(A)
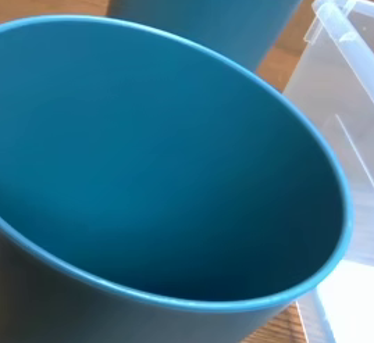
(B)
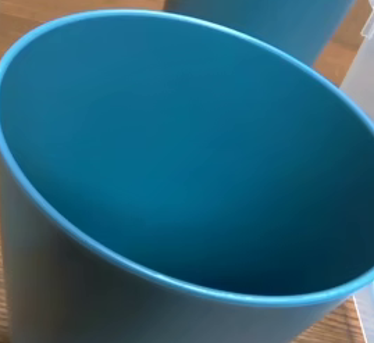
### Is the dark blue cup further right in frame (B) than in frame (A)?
yes

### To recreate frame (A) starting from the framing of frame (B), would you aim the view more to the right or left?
right

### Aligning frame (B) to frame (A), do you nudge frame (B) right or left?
left

